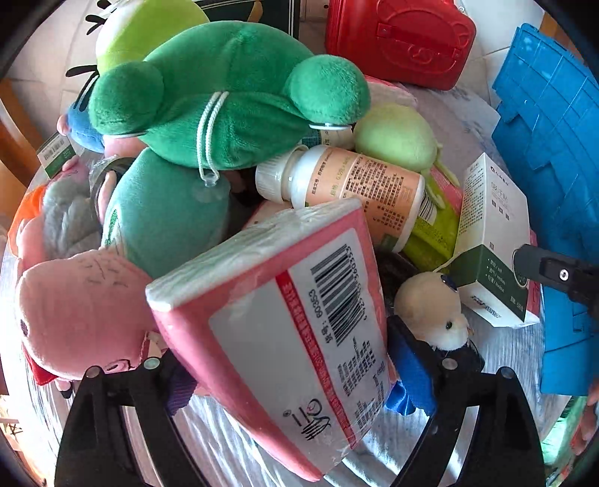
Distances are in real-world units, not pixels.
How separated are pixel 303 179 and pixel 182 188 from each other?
72mm

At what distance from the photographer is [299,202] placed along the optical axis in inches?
5.18

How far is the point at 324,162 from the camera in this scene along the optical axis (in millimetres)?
125

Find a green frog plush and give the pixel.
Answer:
(224,105)

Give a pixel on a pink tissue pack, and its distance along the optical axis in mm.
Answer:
[284, 318], 66 mm

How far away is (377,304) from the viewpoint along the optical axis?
9.5 cm

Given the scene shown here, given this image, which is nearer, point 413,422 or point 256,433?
point 256,433

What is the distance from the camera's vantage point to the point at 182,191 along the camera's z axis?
119 millimetres

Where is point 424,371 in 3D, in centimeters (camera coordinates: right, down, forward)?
(4.6, 4.4, 6.6)

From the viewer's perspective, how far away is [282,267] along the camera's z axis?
67 mm

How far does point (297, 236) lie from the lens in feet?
0.233

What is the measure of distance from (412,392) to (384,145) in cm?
13.7

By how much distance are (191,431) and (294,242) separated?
203mm

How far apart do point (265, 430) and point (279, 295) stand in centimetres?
4.9

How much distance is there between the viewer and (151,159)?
4.45 inches

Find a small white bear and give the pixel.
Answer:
(430, 311)

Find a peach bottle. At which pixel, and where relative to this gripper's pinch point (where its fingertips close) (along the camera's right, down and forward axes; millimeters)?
(356, 187), offset (31, -69, -12)

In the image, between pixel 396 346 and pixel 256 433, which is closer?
pixel 256 433

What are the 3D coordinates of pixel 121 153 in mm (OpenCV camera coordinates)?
(-153, -85, 142)

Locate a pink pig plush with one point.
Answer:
[75, 306]

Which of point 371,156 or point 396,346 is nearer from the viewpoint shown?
point 396,346

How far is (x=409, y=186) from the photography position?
11.1 centimetres
